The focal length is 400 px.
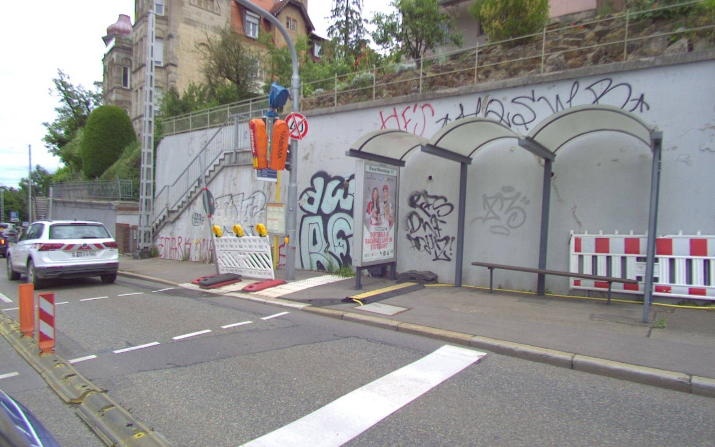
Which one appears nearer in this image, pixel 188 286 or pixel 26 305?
pixel 26 305

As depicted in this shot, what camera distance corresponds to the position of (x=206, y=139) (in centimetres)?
1681

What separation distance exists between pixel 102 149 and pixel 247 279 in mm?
17630

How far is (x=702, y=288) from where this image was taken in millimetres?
6040

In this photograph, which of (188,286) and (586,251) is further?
(188,286)

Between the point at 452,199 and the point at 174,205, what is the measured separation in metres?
14.2

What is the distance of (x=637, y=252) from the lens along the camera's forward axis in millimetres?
6523

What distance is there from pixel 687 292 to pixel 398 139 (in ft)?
18.8

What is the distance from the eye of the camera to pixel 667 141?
5.17 metres

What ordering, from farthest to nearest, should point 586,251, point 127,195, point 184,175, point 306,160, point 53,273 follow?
point 127,195
point 184,175
point 306,160
point 53,273
point 586,251

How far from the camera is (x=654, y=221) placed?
598cm

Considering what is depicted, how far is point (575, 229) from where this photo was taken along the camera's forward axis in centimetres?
705

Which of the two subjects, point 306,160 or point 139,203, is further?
point 139,203

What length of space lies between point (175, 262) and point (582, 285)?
1307 centimetres

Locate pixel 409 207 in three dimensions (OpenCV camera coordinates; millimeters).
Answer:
(1153, -342, 8970)

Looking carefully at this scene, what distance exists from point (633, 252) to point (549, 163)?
187 centimetres

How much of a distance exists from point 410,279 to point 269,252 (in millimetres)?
3043

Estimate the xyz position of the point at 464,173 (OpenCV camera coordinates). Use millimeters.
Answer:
(2170, -995, 8279)

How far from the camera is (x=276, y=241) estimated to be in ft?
35.5

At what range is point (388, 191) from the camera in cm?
843

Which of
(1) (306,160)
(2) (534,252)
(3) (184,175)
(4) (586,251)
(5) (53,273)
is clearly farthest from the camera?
(3) (184,175)

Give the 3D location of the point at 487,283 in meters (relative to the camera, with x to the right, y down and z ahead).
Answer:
(2.49, 1.12, 7.86)

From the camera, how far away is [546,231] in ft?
23.7
